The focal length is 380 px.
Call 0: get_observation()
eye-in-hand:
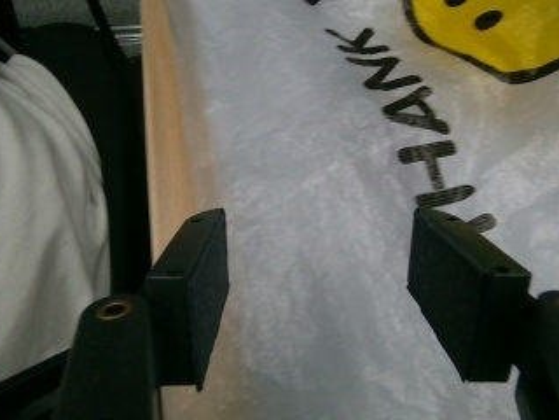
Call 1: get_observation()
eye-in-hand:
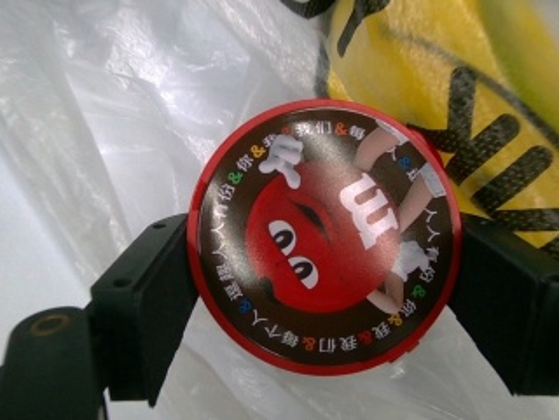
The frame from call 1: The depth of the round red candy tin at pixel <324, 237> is 8.2 cm.
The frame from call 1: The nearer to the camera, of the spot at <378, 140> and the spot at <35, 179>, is the spot at <378, 140>.
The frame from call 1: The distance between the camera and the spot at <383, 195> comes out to 8.0 cm.
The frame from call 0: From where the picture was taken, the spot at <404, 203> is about 15.1 cm away.
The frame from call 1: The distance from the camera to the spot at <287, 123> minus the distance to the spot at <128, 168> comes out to -8.5 cm.
